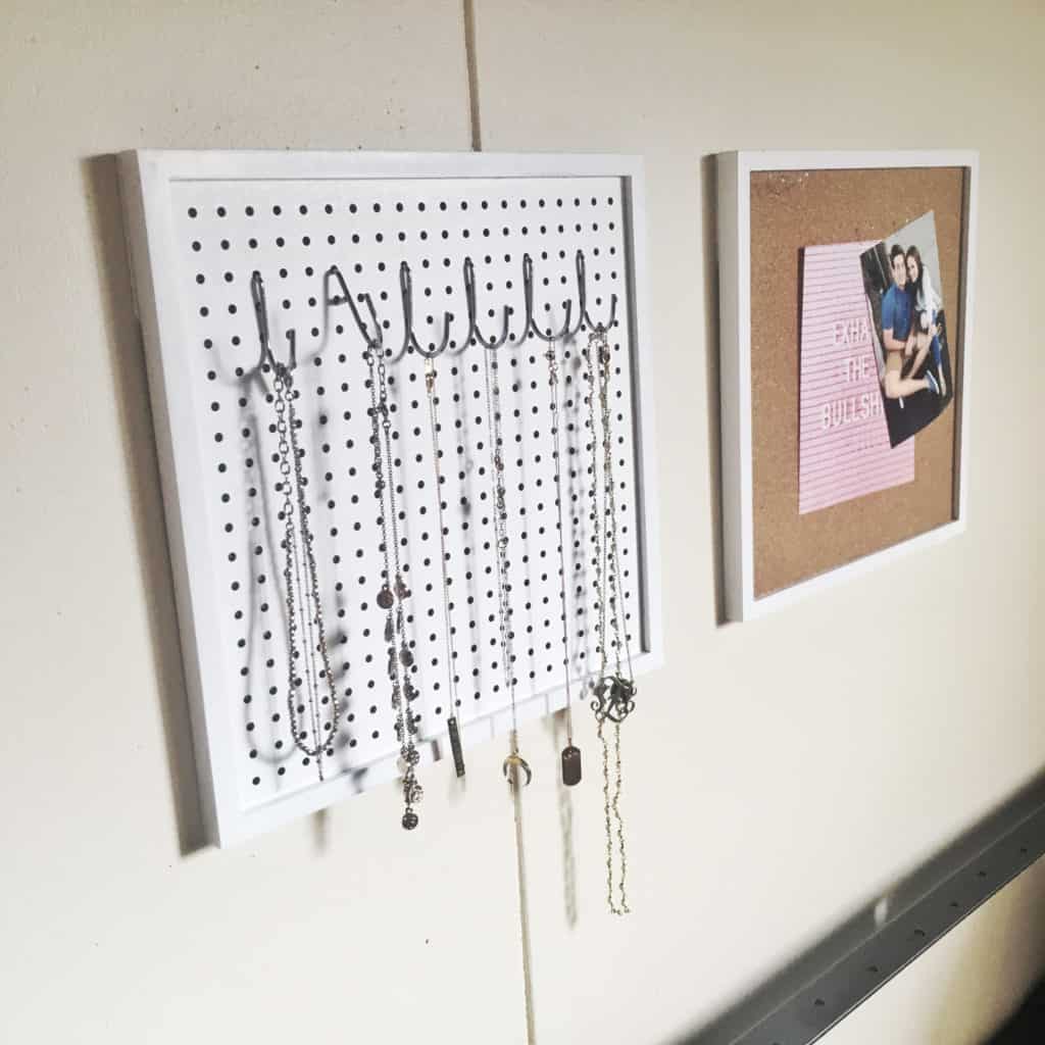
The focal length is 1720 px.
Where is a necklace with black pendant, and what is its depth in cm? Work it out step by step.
Pixel: (613, 607)
Opposite edges: (597, 332), (621, 912)
Size in pixels = sqrt((621 - 597)**2 + (912 - 332)**2) = 580 px
Physical size ~ 43.5 cm
Distance = focal length * physical size / size in pixels = 1720 * 43.5 / 580 = 129.0 cm
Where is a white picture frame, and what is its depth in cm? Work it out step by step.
Pixel: (742, 366)
Opposite edges: (784, 605), (830, 154)
Size in pixels = sqrt((830 - 784)**2 + (605 - 154)**2) = 453 px
Physical size ~ 35.8 cm
Distance = focal length * physical size / size in pixels = 1720 * 35.8 / 453 = 135.9 cm
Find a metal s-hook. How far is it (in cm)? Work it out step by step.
Pixel: (264, 328)
Opposite edges: (251, 272), (287, 374)
Size in pixels = sqrt((287 - 251)**2 + (374 - 272)**2) = 108 px
Physical size ~ 6.6 cm
Distance = focal length * physical size / size in pixels = 1720 * 6.6 / 108 = 105.1 cm
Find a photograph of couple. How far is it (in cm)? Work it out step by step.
Pixel: (908, 329)
Opposite edges: (904, 228), (914, 433)
Size in pixels = sqrt((914 - 904)**2 + (433 - 228)**2) = 205 px
Physical size ~ 17.9 cm
Distance = focal length * physical size / size in pixels = 1720 * 17.9 / 205 = 150.2 cm
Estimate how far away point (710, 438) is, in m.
1.361
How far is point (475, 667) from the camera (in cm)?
120.6
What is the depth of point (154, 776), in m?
1.071
